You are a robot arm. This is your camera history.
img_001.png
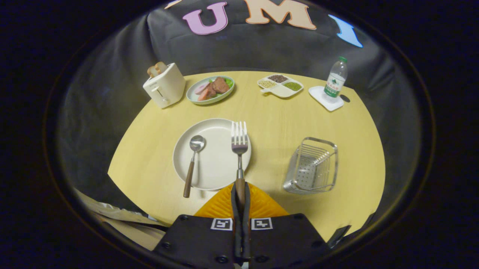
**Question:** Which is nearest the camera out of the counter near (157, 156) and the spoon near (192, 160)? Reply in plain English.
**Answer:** It's the spoon.

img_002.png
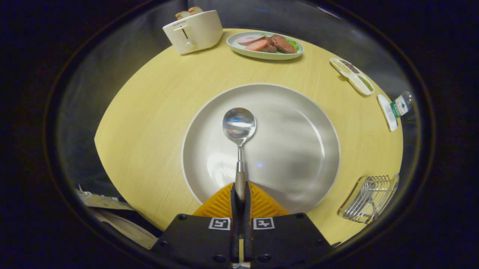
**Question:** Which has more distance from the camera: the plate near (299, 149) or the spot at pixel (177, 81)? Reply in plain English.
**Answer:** The farther one is the spot at pixel (177, 81).

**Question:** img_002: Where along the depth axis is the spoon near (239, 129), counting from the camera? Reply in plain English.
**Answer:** About 16.8 cm.

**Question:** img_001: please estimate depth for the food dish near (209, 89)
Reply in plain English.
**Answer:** Approximately 45.6 cm.

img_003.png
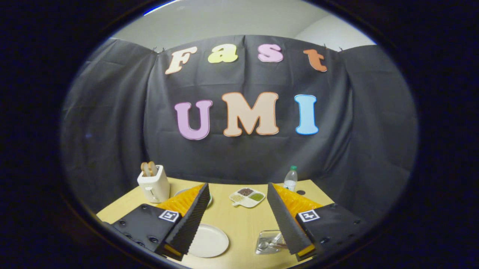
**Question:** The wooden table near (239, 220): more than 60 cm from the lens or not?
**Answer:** Nope.

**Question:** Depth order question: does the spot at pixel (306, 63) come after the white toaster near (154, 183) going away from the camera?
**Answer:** Yep.

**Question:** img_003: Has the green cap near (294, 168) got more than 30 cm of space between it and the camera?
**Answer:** Yep.

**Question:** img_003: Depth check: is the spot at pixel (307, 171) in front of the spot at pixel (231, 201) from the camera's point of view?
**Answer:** Nope.

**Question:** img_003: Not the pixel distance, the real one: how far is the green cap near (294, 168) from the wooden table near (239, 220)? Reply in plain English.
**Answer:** Around 35.9 cm, point to point.

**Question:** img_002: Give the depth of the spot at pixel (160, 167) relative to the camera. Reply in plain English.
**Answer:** Depth: 17.4 cm.

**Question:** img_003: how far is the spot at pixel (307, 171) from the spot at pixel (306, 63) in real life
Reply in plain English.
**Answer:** approx 90.3 cm

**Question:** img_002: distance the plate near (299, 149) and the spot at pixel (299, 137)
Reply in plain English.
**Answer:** Just about 2.2 cm.

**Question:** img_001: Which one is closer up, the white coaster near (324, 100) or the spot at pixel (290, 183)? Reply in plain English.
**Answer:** The spot at pixel (290, 183) is closer.

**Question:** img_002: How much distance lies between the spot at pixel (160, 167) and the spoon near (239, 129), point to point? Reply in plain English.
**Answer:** They're about 15.6 cm apart.

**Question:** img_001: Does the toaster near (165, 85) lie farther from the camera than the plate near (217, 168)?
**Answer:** Yep.

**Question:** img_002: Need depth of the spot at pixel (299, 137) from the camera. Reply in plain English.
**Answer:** The depth is 17.0 cm.

